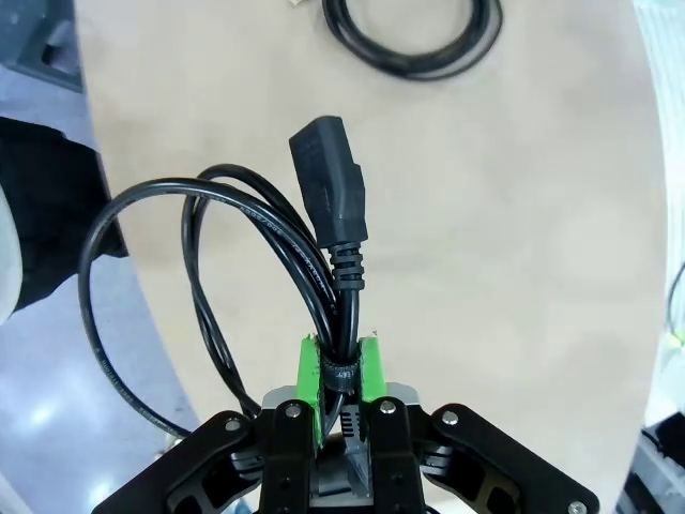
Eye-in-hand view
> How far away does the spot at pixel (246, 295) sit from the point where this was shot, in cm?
roughly 37 centimetres
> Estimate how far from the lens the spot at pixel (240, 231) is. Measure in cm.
roughly 35 centimetres
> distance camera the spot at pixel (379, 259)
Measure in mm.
roughly 357 millimetres
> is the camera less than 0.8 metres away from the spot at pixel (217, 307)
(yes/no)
yes
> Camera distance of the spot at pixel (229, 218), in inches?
roughly 14 inches
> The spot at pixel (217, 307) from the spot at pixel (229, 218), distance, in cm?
roughly 9 centimetres
